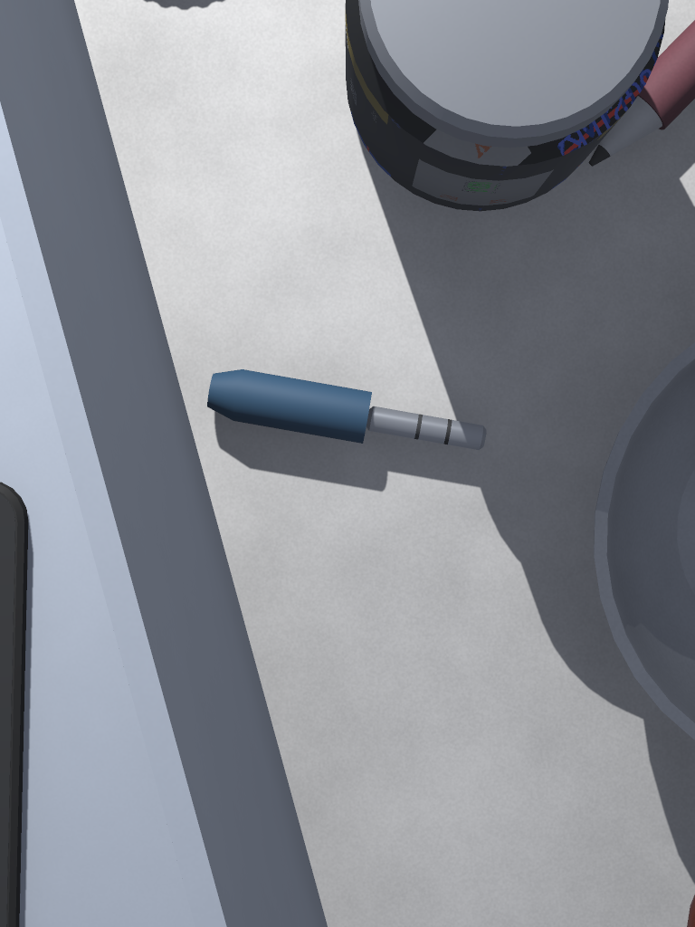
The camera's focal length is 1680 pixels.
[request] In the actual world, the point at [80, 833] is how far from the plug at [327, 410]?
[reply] 12.5 cm.
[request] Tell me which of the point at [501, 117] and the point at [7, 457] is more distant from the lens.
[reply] The point at [7, 457].
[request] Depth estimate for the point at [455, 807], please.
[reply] 43.1 cm.
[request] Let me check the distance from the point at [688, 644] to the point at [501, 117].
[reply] 15.3 cm.
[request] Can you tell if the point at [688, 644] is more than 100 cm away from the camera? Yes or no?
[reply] No.
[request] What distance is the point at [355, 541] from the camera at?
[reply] 43.0 cm.
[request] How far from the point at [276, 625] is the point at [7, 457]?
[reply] 8.1 cm.
